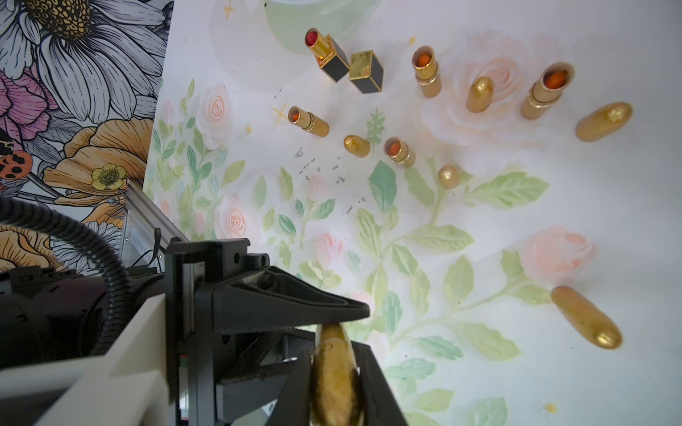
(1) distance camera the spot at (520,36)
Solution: About 204 mm from the camera.
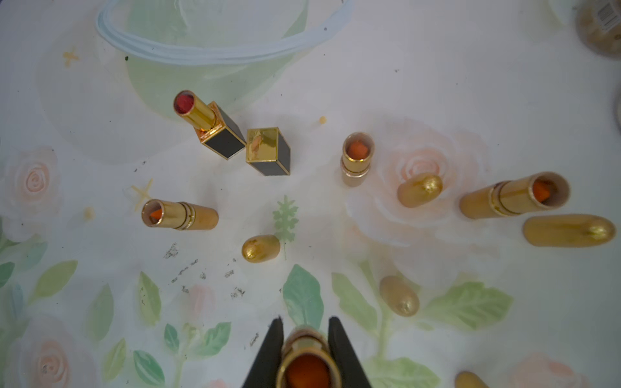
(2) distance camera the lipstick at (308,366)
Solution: About 73 mm from the camera.
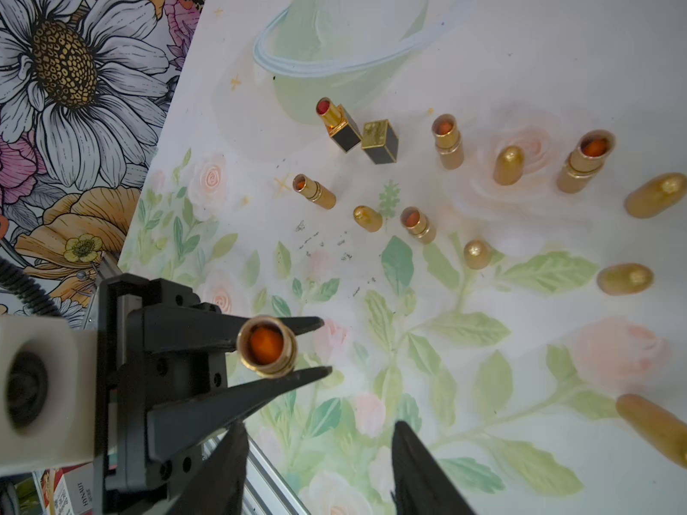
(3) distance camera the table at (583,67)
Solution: About 243 mm from the camera.
